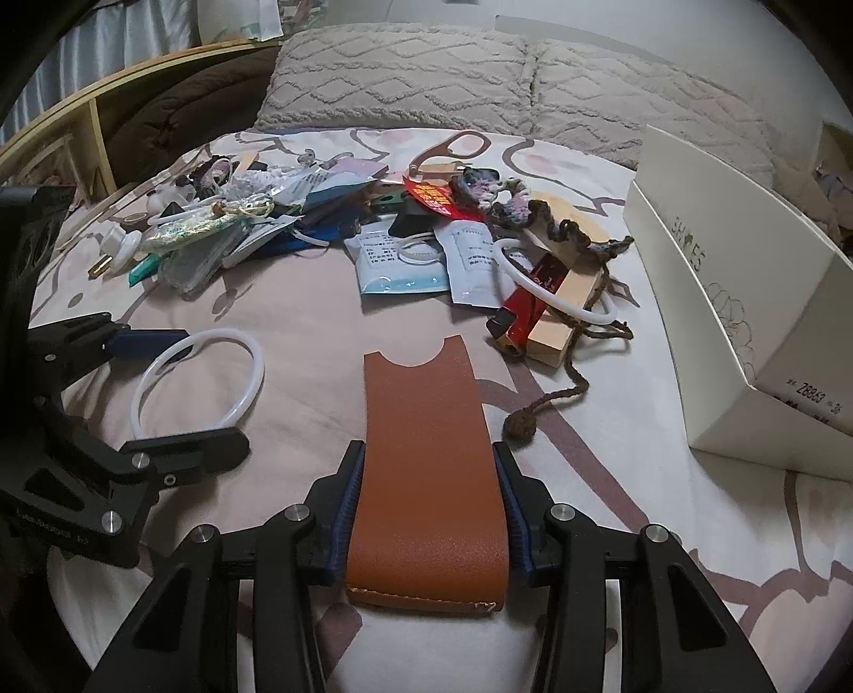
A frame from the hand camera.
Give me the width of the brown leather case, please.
Approximately 42 mm.

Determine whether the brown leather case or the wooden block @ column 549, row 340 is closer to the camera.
The brown leather case.

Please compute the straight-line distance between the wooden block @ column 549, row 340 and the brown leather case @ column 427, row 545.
Approximately 103 mm.

